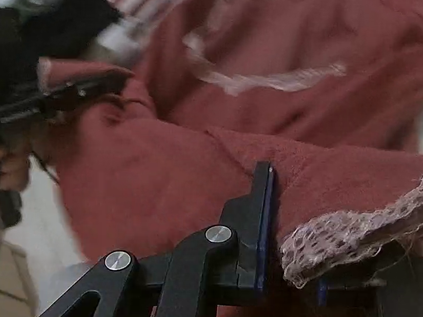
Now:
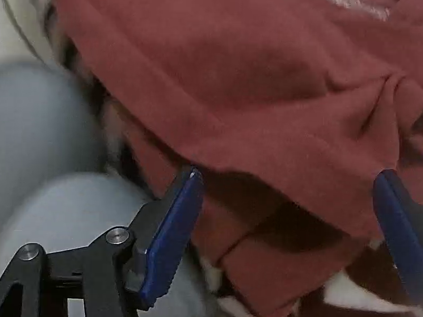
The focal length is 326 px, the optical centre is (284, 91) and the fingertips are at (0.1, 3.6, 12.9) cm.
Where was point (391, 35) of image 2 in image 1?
[356, 92]
